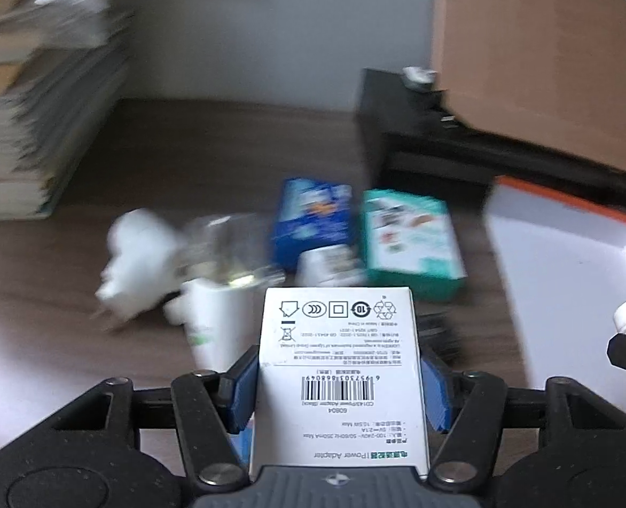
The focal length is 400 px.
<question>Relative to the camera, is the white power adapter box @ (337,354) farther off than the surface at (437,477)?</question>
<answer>yes</answer>
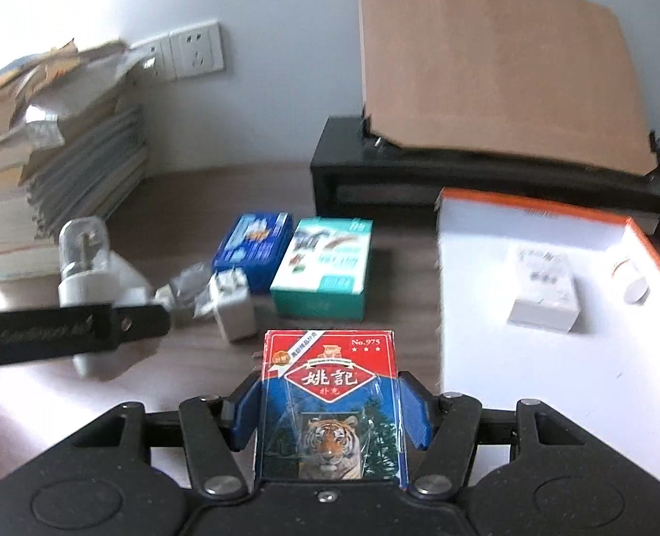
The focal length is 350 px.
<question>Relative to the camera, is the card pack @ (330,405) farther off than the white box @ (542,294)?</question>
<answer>no</answer>
